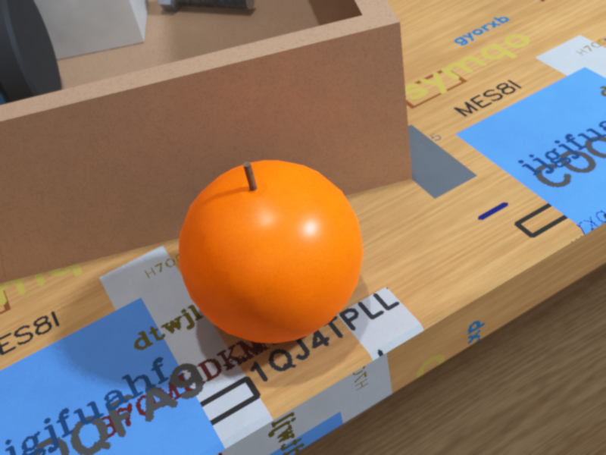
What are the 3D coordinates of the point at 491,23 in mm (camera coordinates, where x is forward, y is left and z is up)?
(393, -101, 109)

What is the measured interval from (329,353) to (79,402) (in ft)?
0.297

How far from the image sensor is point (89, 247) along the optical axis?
12.13 inches

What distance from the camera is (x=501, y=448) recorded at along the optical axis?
896 mm

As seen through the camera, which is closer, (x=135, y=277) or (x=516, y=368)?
(x=135, y=277)

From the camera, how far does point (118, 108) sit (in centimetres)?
26.7

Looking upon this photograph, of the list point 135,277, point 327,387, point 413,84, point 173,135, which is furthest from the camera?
point 413,84

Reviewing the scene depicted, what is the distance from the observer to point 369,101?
28.5cm

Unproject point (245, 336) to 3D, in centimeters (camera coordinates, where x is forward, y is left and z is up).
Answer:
(24.5, 1.9, -3.6)

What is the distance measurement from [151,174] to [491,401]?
759 mm

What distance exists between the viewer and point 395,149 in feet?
0.998

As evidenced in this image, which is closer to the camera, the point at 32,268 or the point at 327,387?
the point at 327,387

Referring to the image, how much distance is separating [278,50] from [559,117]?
14.0 centimetres

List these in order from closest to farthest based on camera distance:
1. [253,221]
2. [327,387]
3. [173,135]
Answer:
[253,221] → [327,387] → [173,135]

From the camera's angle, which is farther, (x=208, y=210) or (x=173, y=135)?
(x=173, y=135)

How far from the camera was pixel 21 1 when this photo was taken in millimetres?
364

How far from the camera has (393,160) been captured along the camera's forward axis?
12.12 inches

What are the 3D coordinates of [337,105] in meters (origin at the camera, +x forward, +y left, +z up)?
(0.284, -0.013, 0.047)

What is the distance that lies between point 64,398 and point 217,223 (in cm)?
9.1

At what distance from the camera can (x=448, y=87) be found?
35.9 centimetres

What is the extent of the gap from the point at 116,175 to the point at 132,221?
2.4 cm

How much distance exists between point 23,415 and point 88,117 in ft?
0.357

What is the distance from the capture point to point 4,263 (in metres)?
0.305
